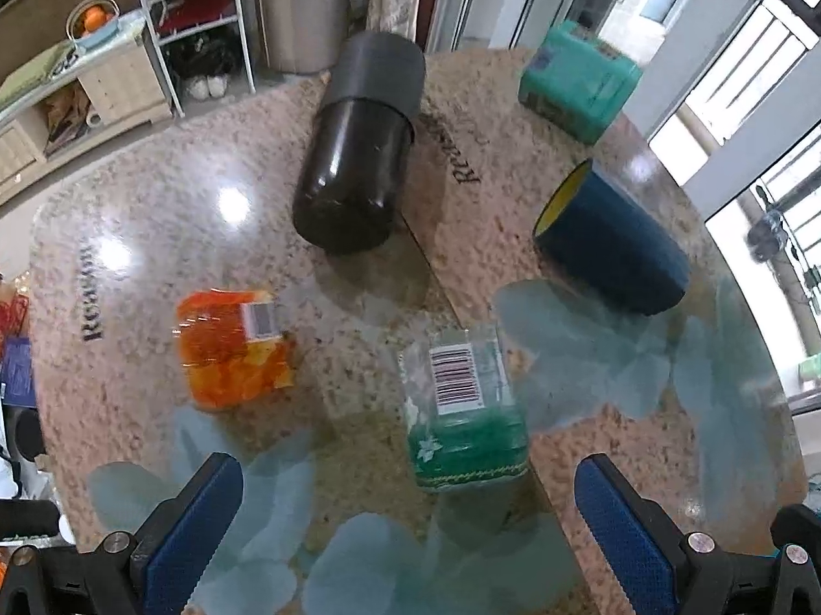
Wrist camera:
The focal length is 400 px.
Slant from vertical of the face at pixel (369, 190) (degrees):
56 degrees
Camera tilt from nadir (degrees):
23 degrees
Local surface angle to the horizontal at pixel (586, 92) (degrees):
63 degrees
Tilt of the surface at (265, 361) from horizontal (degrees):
56 degrees
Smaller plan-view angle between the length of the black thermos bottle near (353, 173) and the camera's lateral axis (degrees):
83 degrees
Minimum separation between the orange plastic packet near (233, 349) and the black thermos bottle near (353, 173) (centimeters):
5 cm
